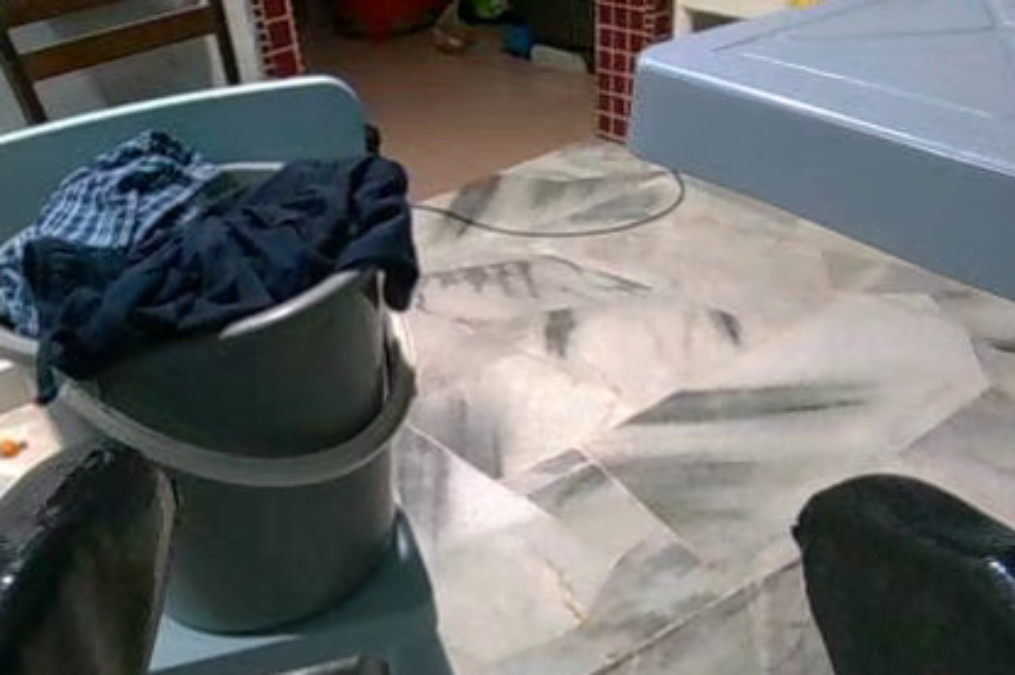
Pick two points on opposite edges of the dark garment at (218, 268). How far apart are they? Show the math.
Actual span ~ 26.7 cm
Endpoints: (39, 315), (409, 220)
Span in the image = sqrt((409 - 39)**2 + (315 - 220)**2) = 382 px
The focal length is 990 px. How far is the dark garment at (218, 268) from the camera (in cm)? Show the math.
Distance = focal length * actual span / span in the image = 990 * 26.7 / 382 = 69.2 cm
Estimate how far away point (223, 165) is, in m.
0.878
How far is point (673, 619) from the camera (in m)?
1.176
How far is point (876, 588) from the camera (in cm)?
8.7
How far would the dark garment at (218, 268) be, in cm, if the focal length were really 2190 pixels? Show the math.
Distance = focal length * actual span / span in the image = 2190 * 26.7 / 382 = 153.1 cm
